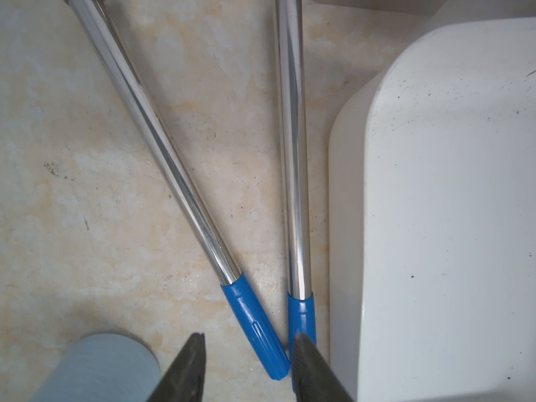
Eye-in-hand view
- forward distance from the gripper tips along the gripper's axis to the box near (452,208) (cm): 12.8
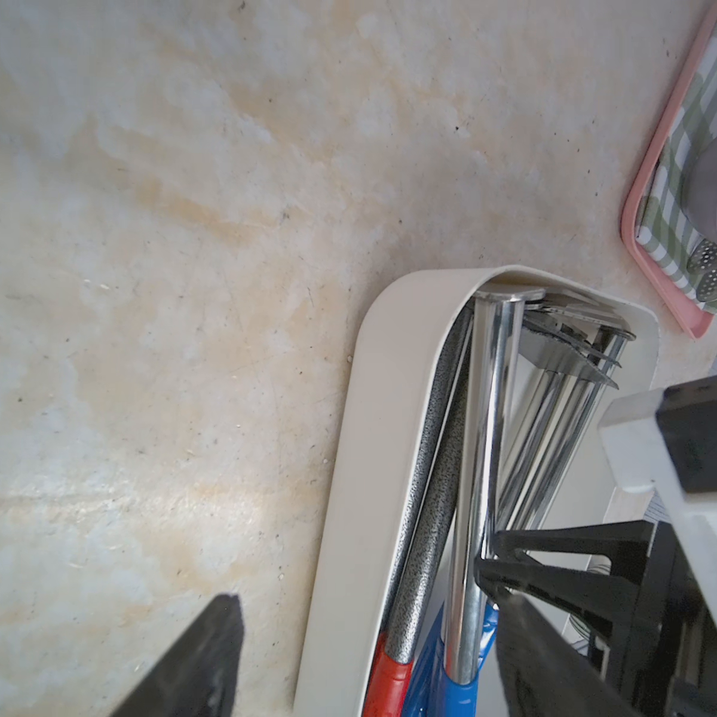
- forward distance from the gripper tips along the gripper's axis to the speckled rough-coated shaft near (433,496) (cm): 10.4
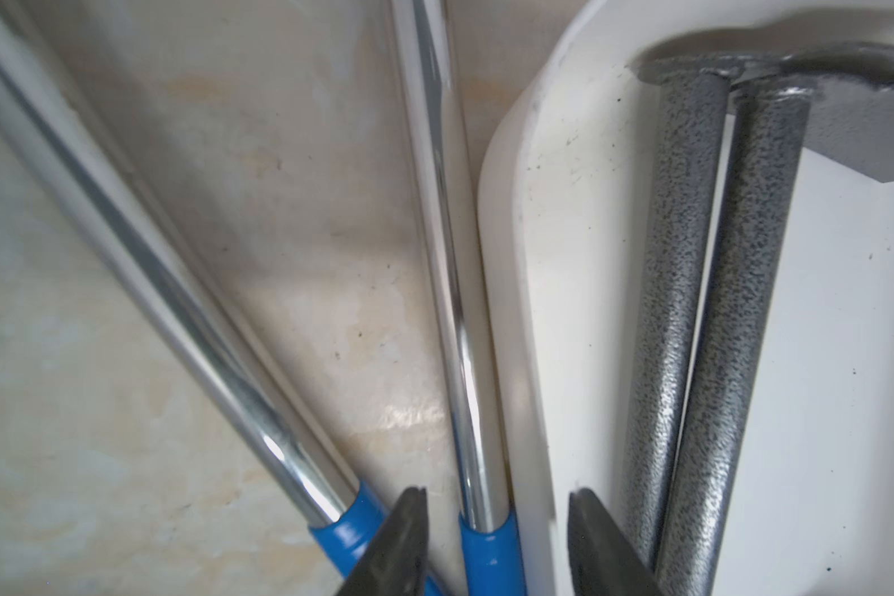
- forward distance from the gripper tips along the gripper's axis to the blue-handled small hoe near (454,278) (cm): 5.8
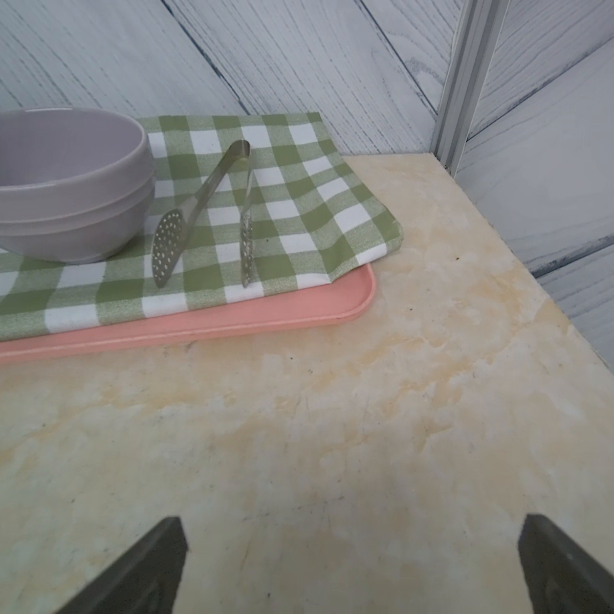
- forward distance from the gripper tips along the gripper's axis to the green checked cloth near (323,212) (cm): 22.0
